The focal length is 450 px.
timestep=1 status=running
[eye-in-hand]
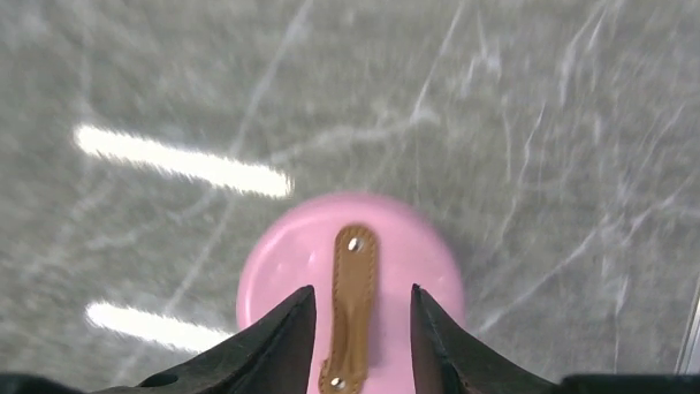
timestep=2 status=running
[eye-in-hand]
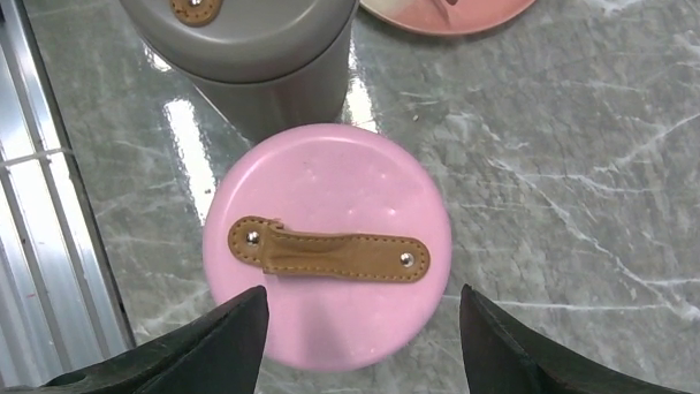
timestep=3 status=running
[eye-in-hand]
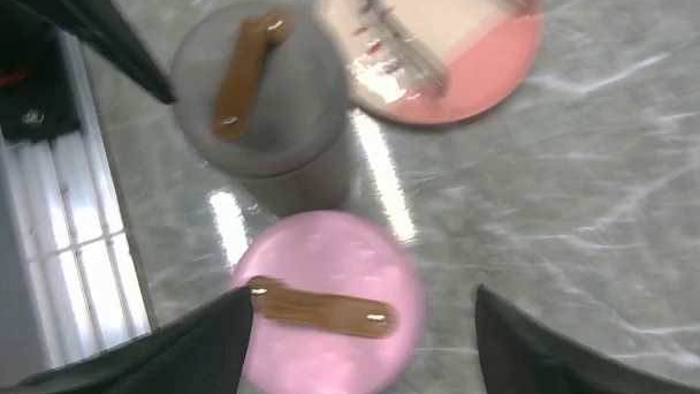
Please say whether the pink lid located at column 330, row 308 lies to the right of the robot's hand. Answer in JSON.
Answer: {"answer": false}
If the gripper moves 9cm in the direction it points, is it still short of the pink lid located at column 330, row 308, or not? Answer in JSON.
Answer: {"answer": false}
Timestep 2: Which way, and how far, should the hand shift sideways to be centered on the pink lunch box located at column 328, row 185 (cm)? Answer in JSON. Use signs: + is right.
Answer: {"right_cm": -1.5}
